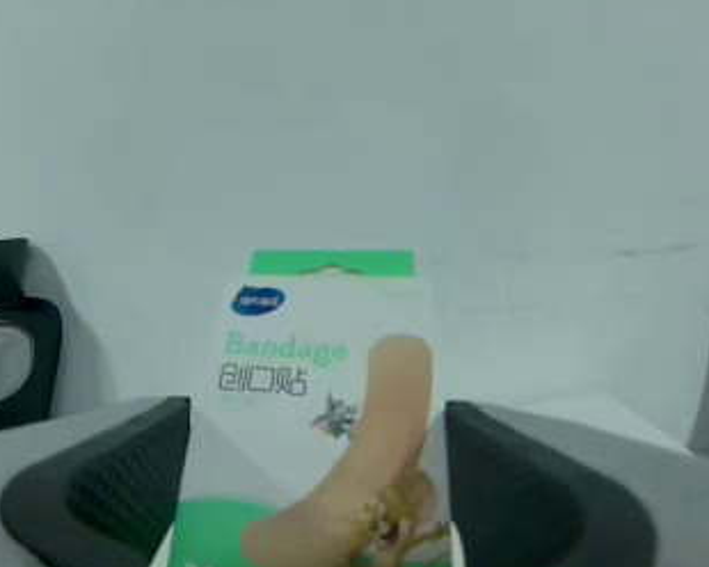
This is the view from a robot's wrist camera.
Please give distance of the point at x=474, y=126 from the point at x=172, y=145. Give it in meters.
0.658 meters
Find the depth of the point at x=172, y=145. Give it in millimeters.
650 millimeters
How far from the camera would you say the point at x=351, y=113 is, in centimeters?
65.4 centimeters
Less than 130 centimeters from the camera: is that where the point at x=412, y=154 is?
yep
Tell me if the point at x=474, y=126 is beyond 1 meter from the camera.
nope
